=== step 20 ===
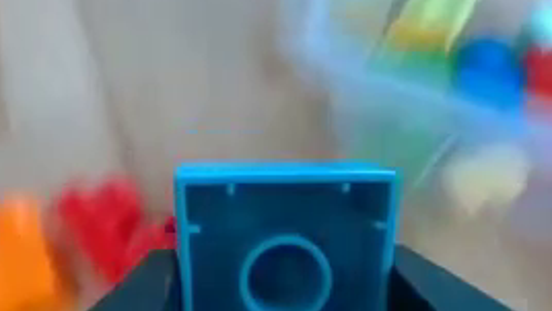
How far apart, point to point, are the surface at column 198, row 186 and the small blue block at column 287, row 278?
Around 0.8 in.
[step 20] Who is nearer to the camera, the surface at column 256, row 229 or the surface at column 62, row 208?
The surface at column 256, row 229.
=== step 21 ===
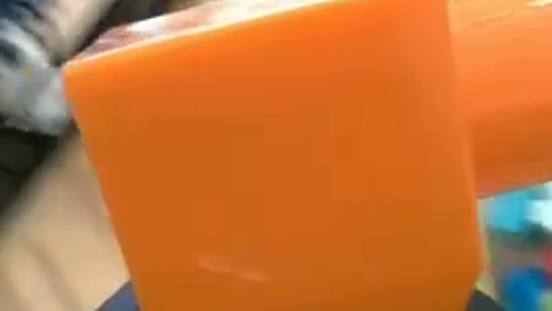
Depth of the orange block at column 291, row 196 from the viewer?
Around 2.9 in.
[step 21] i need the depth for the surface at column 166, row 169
Around 2.8 in.
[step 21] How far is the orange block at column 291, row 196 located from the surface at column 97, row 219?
Around 21.0 in.
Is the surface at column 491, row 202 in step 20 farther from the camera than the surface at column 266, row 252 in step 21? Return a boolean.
True
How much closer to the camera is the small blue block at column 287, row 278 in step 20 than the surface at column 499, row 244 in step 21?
11.3 in.
